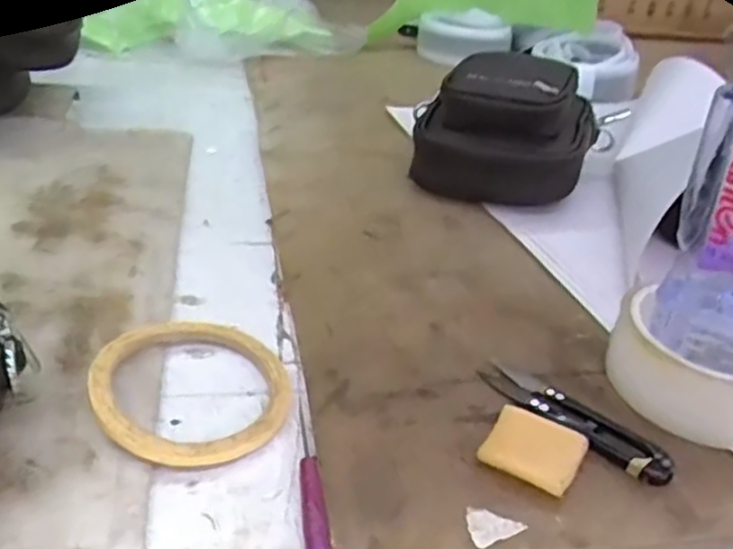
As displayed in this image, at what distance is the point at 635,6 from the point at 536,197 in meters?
0.685

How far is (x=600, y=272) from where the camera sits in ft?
1.485

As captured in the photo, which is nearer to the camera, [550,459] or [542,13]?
[550,459]

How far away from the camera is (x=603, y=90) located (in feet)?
2.537

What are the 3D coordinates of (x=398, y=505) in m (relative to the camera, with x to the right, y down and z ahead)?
(0.013, 0.095, 0.294)

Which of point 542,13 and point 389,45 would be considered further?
point 389,45

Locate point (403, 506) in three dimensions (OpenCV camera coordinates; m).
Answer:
(0.015, 0.095, 0.295)

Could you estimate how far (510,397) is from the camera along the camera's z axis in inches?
13.72

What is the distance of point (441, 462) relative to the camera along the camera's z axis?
0.316 meters

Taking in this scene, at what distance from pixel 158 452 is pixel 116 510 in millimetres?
29

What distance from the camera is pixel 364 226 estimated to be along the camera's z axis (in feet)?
1.629

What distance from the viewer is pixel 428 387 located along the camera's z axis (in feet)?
1.155

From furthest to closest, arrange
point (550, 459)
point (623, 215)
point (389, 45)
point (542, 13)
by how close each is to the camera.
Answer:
point (389, 45), point (542, 13), point (623, 215), point (550, 459)

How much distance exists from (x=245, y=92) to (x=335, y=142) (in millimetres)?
185

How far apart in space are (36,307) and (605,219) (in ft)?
1.238

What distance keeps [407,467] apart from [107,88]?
57.9cm

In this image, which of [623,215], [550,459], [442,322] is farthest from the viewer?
[623,215]

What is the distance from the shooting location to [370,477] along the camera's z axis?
1.005 ft

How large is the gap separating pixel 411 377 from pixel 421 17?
0.659 meters

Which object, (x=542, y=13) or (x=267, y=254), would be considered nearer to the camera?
(x=267, y=254)

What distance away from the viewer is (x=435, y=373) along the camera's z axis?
0.361m

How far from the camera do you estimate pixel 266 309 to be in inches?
16.76

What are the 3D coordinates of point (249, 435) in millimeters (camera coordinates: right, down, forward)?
(-53, 73, 326)
